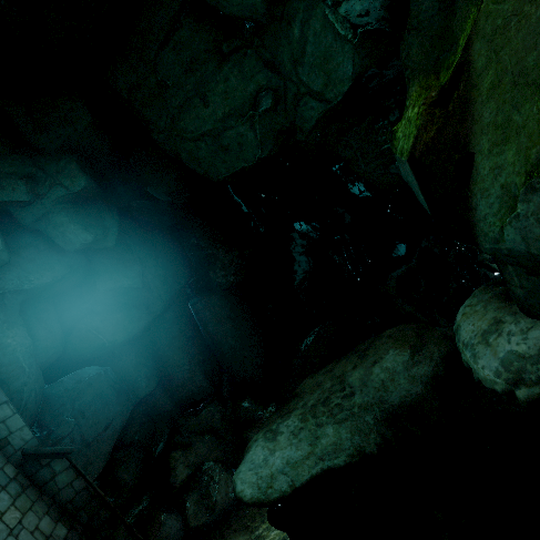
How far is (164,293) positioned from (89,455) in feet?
22.2

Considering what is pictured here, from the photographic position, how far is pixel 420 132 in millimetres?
4494

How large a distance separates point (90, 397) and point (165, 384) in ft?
13.3

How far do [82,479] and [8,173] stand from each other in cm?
775

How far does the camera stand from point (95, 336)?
14292mm

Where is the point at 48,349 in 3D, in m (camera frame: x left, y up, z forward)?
(6.83, -2.53, 11.06)

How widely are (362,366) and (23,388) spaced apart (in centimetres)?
867

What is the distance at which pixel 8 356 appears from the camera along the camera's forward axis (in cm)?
911

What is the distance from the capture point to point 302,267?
59.3 feet

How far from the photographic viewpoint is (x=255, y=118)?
8492mm

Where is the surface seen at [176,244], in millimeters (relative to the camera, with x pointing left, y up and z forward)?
(4362, 1100, 17146)

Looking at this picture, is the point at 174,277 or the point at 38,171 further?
the point at 174,277

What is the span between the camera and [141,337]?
16208 mm

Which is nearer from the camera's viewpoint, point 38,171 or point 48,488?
point 48,488

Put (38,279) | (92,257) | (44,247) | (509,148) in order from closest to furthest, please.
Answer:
1. (509,148)
2. (38,279)
3. (44,247)
4. (92,257)

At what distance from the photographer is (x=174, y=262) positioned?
16623 millimetres

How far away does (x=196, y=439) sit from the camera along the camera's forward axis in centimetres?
1568

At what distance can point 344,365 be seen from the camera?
29.9 ft

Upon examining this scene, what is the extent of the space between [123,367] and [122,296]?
3.21 metres

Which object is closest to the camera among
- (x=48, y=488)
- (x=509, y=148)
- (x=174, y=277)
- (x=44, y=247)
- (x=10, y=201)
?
(x=509, y=148)

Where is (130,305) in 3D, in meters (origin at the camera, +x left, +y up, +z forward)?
(5.91, -1.59, 15.26)

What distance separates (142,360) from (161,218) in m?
6.35
